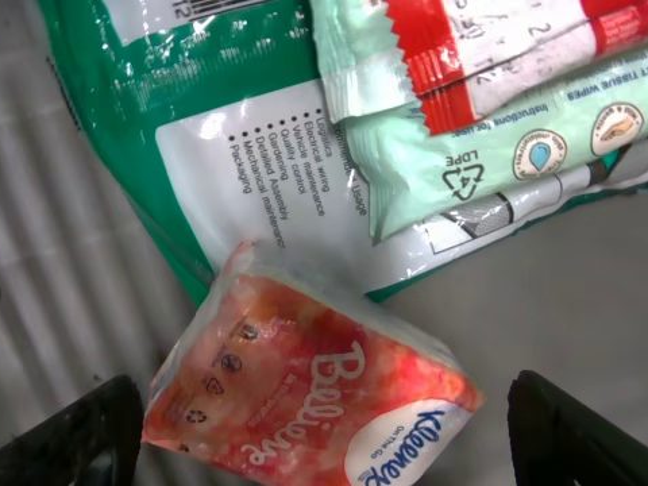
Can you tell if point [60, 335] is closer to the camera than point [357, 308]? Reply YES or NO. NO.
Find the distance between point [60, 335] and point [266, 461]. Around 2.9 inches.
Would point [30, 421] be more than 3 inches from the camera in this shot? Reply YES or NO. YES.
